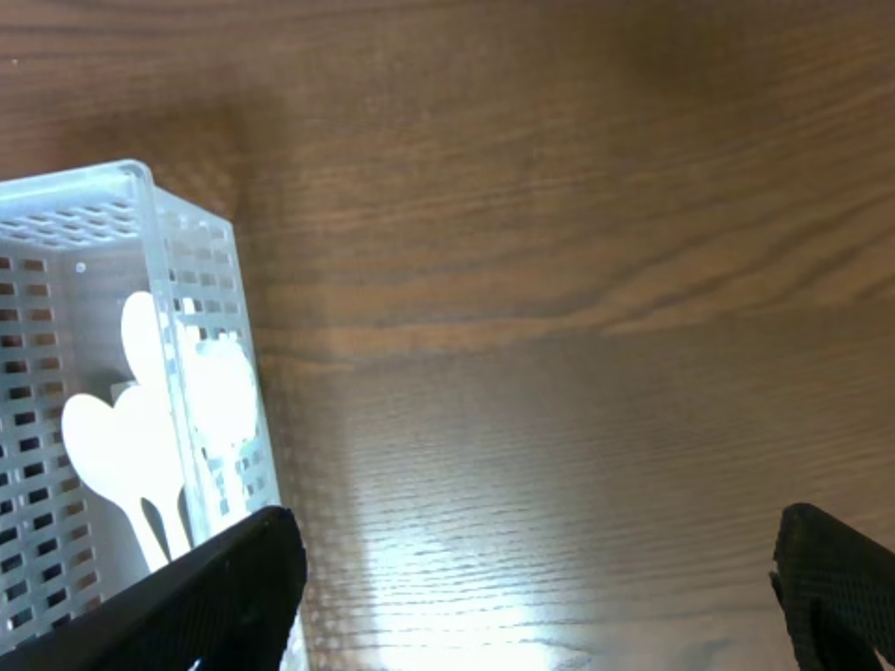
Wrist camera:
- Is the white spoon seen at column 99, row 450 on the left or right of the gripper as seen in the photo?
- Left.
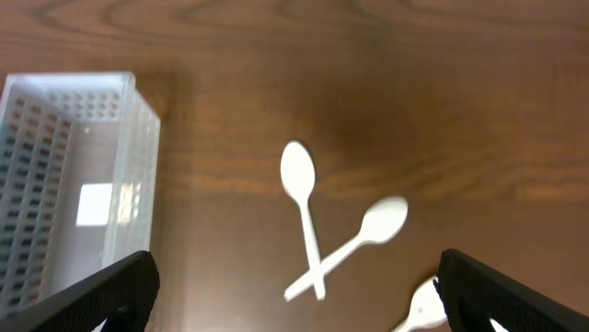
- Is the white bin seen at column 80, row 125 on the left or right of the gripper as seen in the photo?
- Left.
